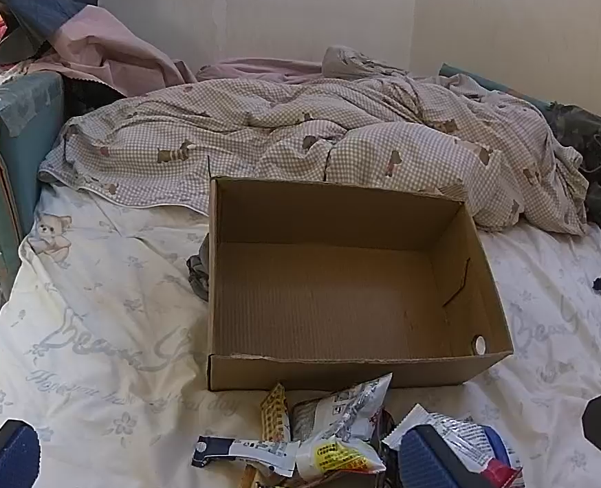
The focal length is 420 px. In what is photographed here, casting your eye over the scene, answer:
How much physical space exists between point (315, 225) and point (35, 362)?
338 millimetres

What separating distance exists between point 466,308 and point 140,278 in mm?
393

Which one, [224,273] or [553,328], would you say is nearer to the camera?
[224,273]

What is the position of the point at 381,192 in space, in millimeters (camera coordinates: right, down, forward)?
(86, -55, 439)

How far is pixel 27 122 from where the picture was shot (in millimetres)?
566

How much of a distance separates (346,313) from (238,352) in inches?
4.97

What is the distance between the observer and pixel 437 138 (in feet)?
2.305

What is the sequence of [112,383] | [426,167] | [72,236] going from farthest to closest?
[426,167], [72,236], [112,383]

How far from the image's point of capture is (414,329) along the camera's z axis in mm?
463

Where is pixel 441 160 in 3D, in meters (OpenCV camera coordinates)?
(0.235, -0.140, 0.665)

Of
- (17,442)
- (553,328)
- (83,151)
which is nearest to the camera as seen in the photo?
(17,442)

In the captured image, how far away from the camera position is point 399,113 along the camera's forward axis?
0.868 meters

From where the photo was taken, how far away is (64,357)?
369mm

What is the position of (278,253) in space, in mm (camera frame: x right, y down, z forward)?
(-25, 11, 486)

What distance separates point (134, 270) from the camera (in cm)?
51.9

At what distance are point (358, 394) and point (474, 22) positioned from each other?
1.741 meters

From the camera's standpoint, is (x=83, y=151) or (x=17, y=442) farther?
(x=83, y=151)

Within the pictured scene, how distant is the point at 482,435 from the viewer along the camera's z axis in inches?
11.73

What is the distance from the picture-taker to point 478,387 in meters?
0.422

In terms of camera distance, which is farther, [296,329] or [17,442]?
[296,329]

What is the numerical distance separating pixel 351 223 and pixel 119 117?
631 mm

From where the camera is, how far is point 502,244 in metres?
0.711

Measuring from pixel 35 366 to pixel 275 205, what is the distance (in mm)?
301
